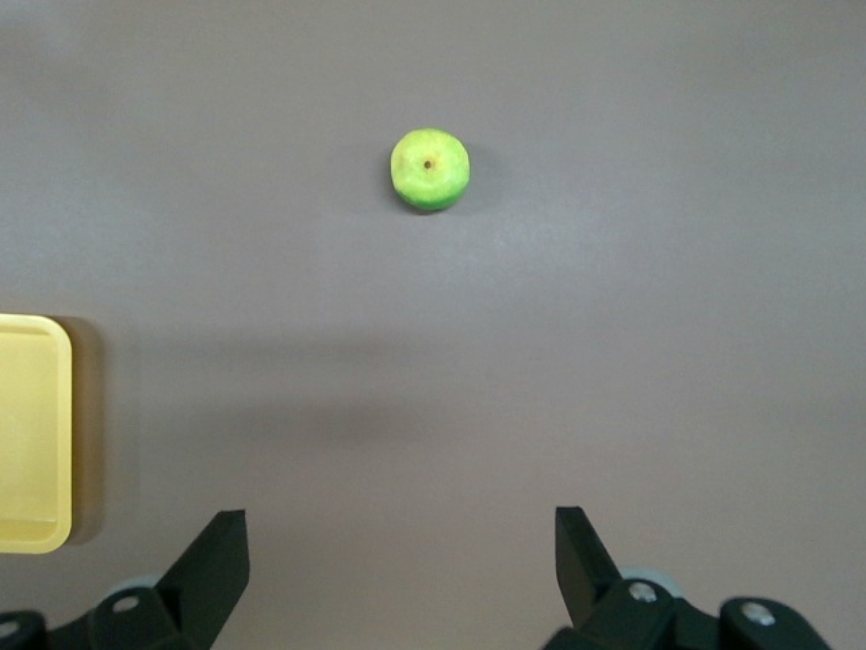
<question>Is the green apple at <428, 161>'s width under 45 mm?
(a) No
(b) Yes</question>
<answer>a</answer>
